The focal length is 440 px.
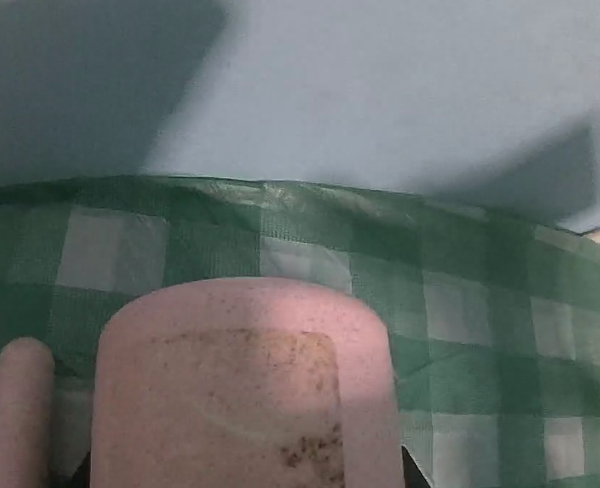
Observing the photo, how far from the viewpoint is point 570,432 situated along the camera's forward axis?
178 millimetres

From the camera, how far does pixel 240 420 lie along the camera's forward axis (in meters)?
0.067

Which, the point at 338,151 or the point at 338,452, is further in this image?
the point at 338,151

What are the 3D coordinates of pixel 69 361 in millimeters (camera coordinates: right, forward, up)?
(-71, 120, -34)

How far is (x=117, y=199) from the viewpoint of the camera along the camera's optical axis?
0.149 meters

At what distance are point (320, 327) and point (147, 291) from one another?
78mm

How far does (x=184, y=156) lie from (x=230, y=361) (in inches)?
3.84

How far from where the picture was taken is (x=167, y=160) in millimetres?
151

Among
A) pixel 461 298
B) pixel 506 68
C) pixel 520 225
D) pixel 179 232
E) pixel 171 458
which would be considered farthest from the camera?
pixel 520 225

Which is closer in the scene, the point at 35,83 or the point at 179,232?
the point at 35,83

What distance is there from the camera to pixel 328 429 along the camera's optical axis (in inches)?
2.79

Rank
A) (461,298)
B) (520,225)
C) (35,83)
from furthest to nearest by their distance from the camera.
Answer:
(520,225)
(461,298)
(35,83)

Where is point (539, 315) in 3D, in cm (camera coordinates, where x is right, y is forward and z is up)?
(12.3, 20.0, -3.0)

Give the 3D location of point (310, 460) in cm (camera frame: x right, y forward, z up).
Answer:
(0.2, 6.6, -3.5)

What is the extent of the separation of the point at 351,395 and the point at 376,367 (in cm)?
1.1

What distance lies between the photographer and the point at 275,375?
7.2 centimetres

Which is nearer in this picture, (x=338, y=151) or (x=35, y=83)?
(x=35, y=83)

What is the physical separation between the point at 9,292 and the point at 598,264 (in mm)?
303

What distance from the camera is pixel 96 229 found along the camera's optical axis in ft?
0.465

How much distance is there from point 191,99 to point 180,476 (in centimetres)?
10.5

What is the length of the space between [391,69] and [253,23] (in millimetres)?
44

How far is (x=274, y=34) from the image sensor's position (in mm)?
110

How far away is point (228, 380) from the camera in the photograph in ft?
0.231
